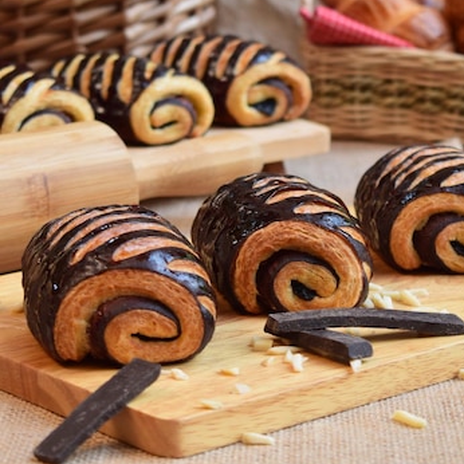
Input: Any idea how wide the chocolate swirl pastry at (x=116, y=287) is?
A) 0.279 m B) 0.140 m C) 0.070 m D) 0.035 m
Output: C
Input: please estimate depth for the dark chocolate stick at (x=366, y=319)
A) 0.917 m B) 3.023 m C) 1.665 m
Output: A
Input: Estimate the camera's range to the chocolate swirl pastry at (x=116, y=287).
A) 0.892 m B) 0.469 m
Output: A
Input: So how far is the dark chocolate stick at (x=366, y=319) from the chocolate swirl pastry at (x=116, y=287)?
A) 0.116 m B) 0.054 m
Output: A
